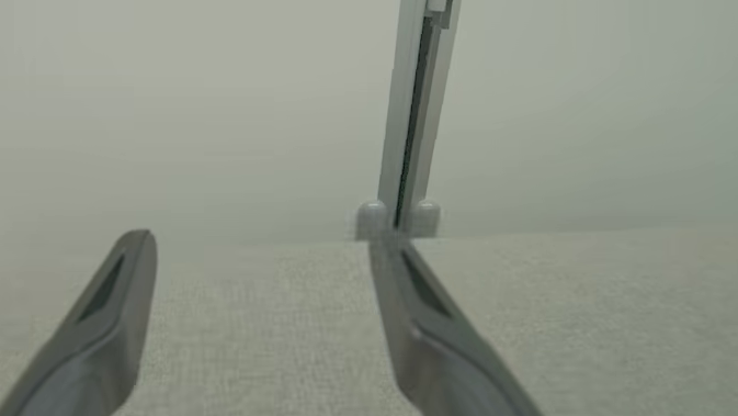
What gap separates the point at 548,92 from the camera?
2.431ft

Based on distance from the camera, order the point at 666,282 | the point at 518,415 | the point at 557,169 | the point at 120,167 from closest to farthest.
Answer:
the point at 518,415 < the point at 666,282 < the point at 120,167 < the point at 557,169

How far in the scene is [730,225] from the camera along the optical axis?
0.514 meters

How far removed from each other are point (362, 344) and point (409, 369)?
0.225 metres

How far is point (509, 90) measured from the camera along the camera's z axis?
2.388 ft

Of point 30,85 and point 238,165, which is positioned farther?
point 238,165

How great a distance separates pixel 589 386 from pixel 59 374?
282mm

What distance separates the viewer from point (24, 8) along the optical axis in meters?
0.530

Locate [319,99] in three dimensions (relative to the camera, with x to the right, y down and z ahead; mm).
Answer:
(-63, -134, 670)

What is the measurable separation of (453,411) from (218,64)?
1.990 feet

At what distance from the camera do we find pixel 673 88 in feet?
2.561

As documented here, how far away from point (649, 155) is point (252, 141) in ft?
1.832

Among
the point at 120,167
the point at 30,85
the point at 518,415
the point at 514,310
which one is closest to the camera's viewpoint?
the point at 518,415

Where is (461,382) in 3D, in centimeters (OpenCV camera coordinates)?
(1.2, 2.3, 7.5)

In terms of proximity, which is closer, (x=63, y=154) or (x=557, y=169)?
(x=63, y=154)

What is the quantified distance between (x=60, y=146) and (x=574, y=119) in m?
0.666

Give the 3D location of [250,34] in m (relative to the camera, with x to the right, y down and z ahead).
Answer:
(-0.137, -0.201, 0.610)

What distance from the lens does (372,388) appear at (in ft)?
0.900

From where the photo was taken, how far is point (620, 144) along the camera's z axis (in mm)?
806

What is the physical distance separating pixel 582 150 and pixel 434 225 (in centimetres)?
22.4

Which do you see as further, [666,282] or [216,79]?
[216,79]

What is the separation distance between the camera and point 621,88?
0.763m

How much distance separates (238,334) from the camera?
303 millimetres
